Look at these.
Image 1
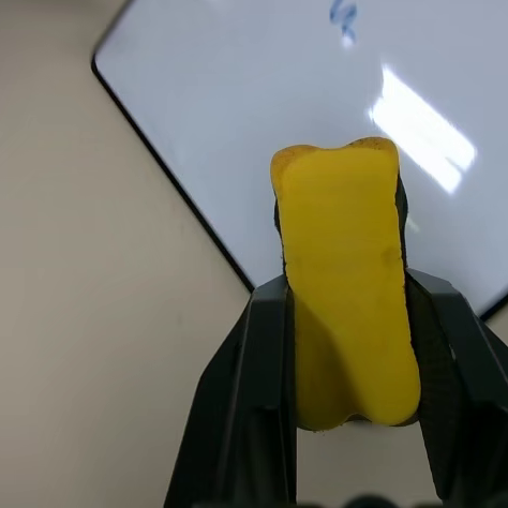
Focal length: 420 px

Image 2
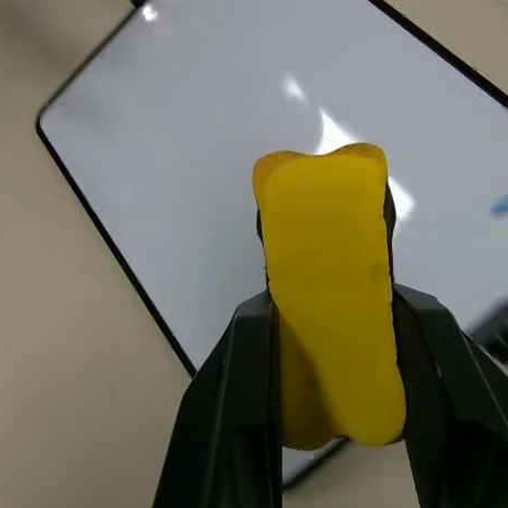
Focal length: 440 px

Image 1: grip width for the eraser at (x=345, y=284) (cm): 2.4
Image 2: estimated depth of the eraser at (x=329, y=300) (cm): 8.6
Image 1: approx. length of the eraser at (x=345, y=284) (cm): 5.9
